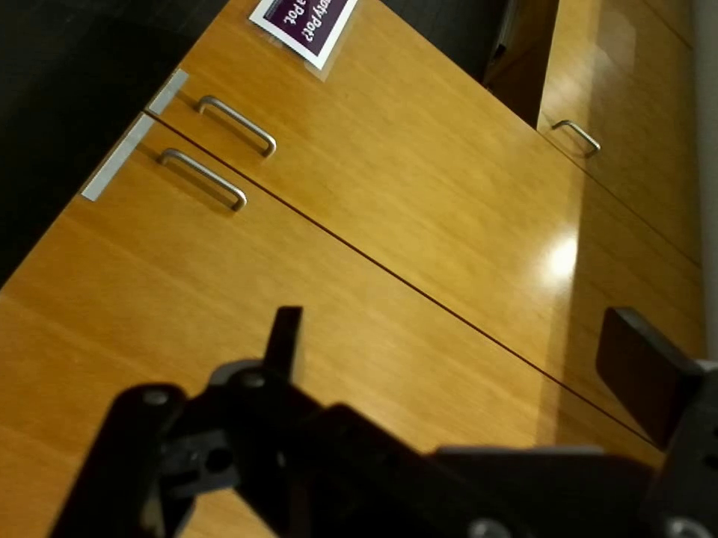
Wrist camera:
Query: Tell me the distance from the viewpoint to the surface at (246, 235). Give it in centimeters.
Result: 62.4
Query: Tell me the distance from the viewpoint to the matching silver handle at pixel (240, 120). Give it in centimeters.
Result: 65.0
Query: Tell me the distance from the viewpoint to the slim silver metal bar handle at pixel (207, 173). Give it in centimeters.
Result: 60.3
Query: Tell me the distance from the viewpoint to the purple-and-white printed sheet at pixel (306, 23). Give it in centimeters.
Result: 77.3
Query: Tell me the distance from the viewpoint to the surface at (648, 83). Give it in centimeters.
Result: 130.1
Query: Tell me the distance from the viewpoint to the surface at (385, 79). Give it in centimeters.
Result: 83.0
